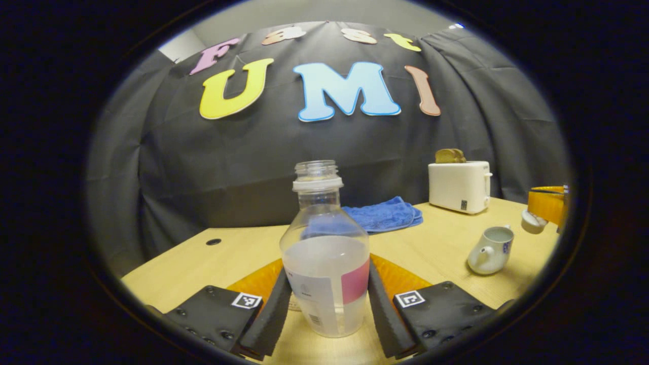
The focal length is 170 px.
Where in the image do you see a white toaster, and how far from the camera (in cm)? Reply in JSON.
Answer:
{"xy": [459, 186], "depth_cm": 37.8}

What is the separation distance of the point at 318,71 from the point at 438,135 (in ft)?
1.92

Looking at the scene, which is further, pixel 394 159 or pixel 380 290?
pixel 394 159

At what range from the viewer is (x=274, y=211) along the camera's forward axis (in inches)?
21.68

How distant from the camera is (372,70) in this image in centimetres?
49.8

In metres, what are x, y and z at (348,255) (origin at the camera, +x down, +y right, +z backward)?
(0.047, 0.014, -0.086)

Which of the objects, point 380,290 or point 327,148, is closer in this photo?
point 380,290

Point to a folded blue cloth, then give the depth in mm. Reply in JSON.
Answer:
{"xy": [383, 215], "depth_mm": 438}

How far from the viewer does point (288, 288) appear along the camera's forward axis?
0.305 ft

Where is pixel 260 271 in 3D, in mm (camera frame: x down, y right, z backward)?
(75, -49, -99)

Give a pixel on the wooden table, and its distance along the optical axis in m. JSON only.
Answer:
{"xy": [243, 253], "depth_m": 0.368}

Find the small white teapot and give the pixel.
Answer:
(489,251)

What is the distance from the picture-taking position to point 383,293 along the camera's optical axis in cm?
7.0

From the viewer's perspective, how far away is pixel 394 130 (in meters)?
0.52

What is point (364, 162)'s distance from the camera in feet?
1.76

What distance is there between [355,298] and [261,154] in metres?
0.54

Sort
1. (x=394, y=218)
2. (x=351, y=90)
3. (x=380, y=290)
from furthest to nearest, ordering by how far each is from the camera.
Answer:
(x=351, y=90) > (x=394, y=218) > (x=380, y=290)

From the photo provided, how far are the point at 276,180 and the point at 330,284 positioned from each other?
1.605 ft

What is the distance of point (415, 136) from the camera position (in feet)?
1.75

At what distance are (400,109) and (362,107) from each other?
6.47 inches

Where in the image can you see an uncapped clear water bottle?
(324, 274)

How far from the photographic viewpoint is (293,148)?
522 mm
